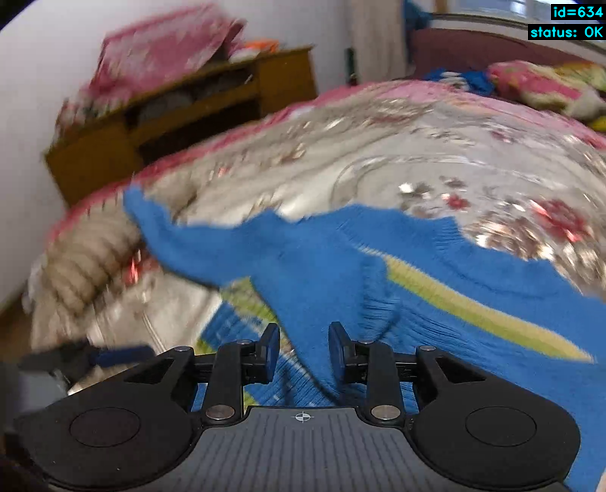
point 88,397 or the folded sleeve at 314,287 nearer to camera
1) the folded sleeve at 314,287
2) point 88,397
2) point 88,397
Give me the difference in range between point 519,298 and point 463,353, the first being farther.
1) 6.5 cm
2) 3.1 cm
2) 3.1 cm
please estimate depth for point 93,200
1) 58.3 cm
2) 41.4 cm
1) 58.3 cm
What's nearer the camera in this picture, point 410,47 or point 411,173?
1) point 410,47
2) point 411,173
2) point 411,173
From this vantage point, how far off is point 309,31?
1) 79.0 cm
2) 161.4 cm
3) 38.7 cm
2) 161.4 cm
